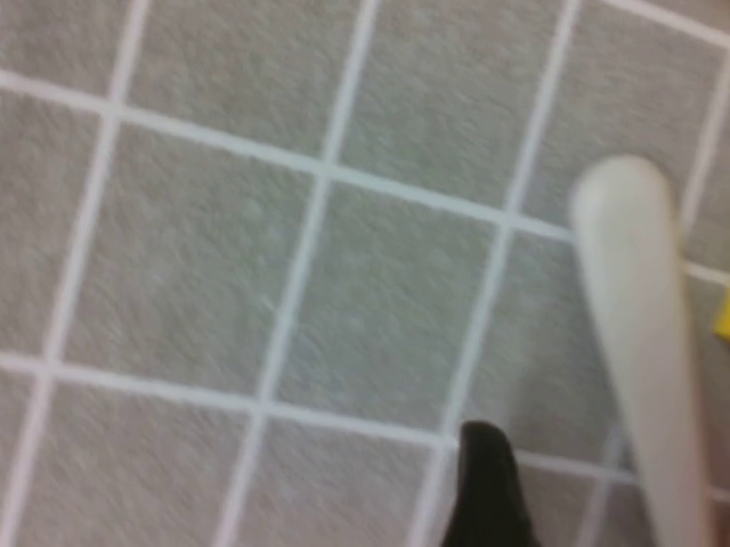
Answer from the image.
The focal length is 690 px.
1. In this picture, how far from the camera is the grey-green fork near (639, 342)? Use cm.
14.8cm
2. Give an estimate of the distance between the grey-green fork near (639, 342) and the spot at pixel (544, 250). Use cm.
2.8cm
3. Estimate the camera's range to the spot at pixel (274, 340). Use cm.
13.6cm
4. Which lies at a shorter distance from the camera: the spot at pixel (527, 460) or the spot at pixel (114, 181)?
the spot at pixel (114, 181)
